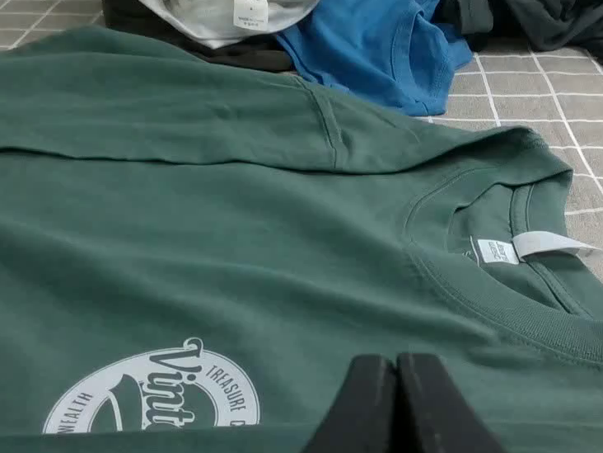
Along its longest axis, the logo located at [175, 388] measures 0.074 meters.
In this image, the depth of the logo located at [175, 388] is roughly 0.317 meters.
